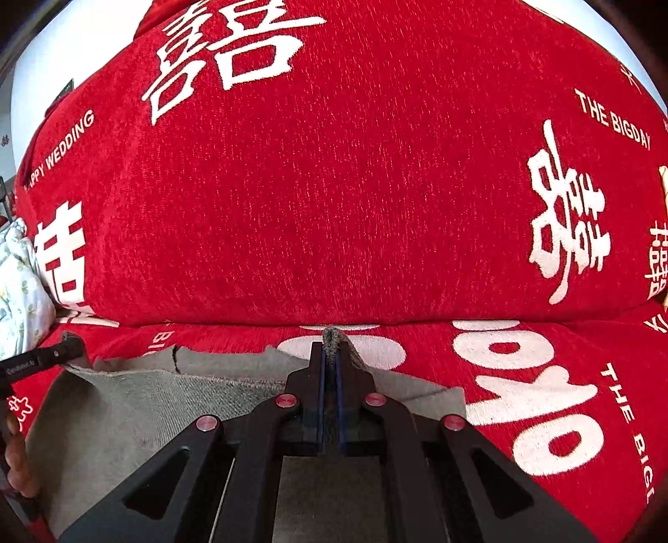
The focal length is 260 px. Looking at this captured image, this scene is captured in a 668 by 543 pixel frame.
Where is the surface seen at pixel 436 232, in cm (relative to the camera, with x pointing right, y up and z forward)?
(9.5, 4.6, 20.9)

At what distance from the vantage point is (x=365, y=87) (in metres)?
0.179

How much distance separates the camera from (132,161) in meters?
0.233

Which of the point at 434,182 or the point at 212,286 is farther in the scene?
the point at 212,286

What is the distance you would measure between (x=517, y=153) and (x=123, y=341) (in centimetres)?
60.2

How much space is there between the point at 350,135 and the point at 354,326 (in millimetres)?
211

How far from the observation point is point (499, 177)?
0.604 ft

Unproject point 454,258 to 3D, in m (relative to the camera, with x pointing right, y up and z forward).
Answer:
(0.117, 0.024, 0.216)

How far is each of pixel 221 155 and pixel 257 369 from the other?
0.709ft

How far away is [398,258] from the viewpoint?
0.224 metres

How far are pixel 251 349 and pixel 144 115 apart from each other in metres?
0.340

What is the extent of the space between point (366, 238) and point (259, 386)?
0.147 m

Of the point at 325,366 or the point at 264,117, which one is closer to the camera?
the point at 325,366

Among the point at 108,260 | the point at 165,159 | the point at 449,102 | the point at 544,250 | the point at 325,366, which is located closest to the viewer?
the point at 325,366

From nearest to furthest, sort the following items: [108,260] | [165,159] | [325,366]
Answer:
[325,366] < [165,159] < [108,260]

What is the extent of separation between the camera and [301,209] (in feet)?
0.715

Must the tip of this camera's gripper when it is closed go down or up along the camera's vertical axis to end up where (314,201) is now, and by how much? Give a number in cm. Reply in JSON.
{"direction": "up", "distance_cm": 10.8}

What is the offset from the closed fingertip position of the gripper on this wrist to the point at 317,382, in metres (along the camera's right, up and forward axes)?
(-0.005, 0.000, -0.037)

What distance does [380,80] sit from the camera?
0.573 ft

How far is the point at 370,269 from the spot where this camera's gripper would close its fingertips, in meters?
0.121

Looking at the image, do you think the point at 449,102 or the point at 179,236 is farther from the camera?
the point at 179,236

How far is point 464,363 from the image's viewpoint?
229 mm

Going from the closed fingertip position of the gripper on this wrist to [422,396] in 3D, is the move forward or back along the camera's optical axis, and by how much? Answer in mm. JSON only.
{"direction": "forward", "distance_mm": 59}

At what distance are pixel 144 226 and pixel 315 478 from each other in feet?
1.007

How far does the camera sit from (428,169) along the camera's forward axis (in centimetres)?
19.2

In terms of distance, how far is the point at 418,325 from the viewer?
11.54 inches

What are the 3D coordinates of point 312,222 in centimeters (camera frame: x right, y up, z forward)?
(-1.3, 5.5, 22.1)
